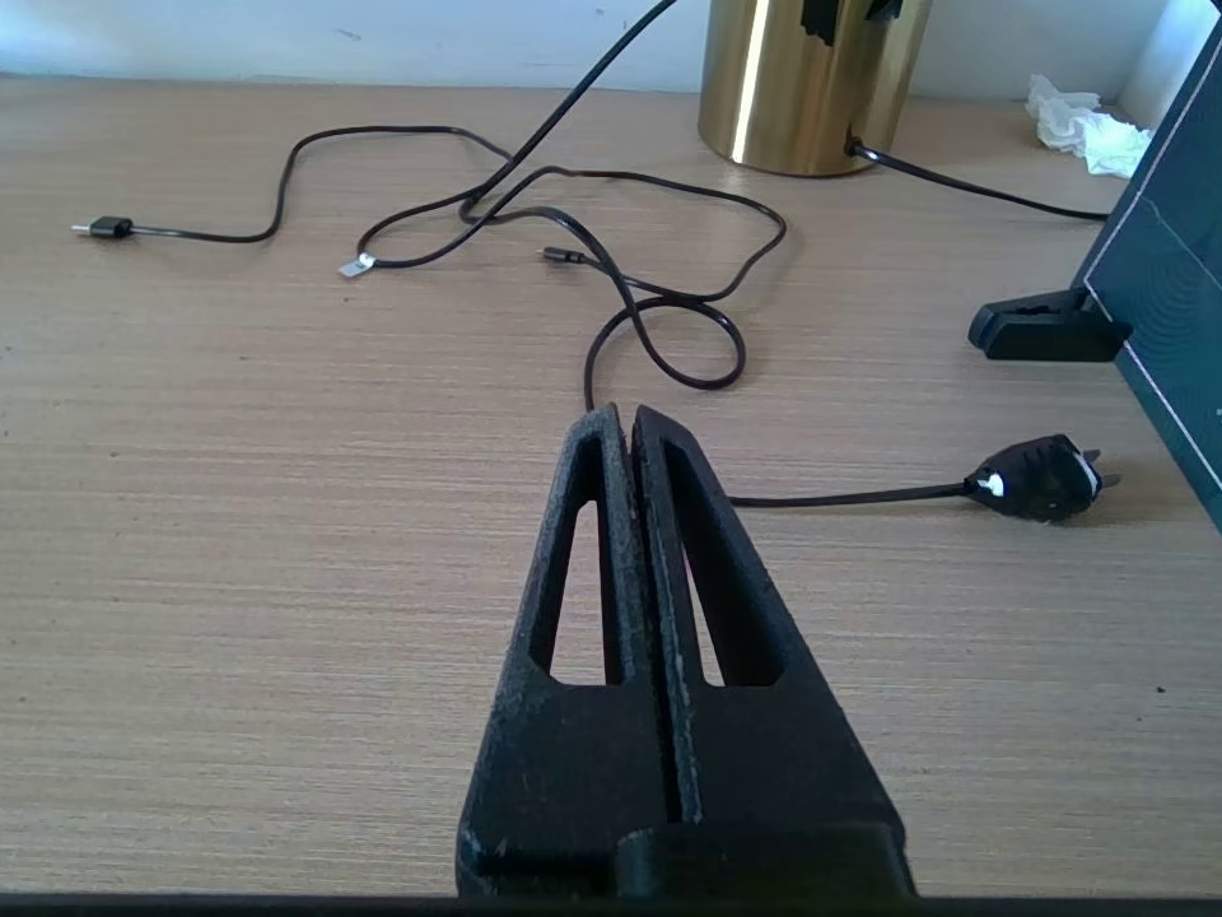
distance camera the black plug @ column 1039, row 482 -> roughly 30.4 centimeters
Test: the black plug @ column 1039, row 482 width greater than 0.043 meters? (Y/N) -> N
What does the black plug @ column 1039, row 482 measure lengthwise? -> roughly 4.6 centimeters
